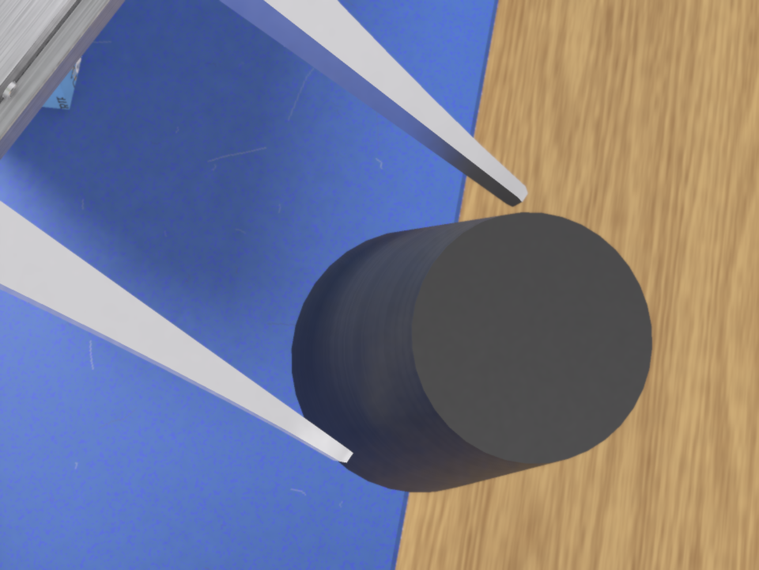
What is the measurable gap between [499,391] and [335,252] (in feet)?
1.033

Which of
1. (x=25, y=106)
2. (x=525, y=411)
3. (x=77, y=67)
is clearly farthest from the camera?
(x=77, y=67)

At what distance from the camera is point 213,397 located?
1.879 feet

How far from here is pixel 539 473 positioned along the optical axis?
1541 mm

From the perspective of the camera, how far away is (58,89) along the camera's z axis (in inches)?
24.20

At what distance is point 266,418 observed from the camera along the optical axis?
33.2 centimetres

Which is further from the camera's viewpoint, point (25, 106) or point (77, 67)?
point (77, 67)

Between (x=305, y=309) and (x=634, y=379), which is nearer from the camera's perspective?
(x=634, y=379)

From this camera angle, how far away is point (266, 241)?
1.984ft

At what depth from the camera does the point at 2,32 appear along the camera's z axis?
0.324 metres

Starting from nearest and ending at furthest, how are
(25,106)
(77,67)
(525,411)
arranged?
1. (525,411)
2. (25,106)
3. (77,67)

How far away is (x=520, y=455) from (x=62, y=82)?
1.290 ft

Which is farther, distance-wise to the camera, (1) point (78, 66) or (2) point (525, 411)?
(1) point (78, 66)

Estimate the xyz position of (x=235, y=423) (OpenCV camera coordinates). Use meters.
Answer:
(-0.063, 0.061, 0.568)

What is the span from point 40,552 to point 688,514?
111.6cm

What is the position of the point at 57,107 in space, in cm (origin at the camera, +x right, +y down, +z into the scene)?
(-15.7, -8.7, 63.0)

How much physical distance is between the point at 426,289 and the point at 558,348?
0.111ft

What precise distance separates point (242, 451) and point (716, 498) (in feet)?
3.572

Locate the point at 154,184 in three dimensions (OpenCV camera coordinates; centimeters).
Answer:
(-10.7, -4.8, 61.6)

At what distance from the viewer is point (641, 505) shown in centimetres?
152.8

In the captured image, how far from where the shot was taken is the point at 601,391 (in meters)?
0.299

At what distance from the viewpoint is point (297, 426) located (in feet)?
1.096

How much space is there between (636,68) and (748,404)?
1.626ft
